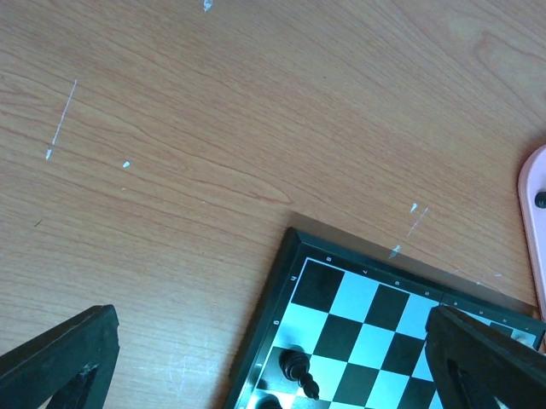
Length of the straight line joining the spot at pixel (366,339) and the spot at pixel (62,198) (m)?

0.225

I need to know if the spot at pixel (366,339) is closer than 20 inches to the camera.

Yes.

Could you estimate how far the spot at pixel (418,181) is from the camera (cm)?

26.3

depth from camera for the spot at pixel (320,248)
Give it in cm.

22.5

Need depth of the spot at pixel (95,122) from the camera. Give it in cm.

18.8

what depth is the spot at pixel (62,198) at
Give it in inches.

7.4

